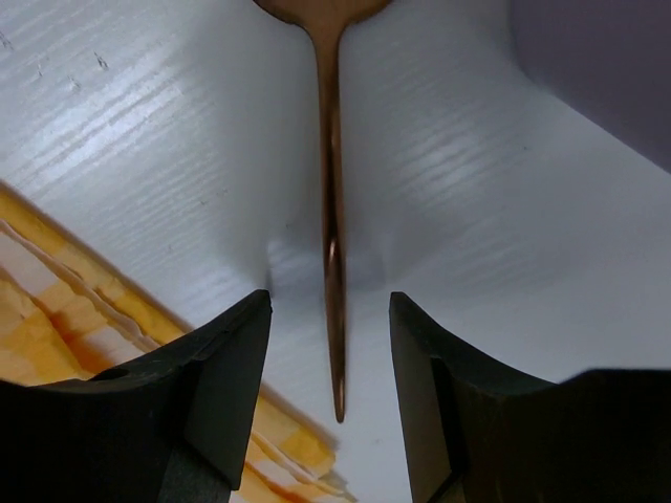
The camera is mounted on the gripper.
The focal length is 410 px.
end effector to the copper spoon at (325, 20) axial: 3.5 cm.
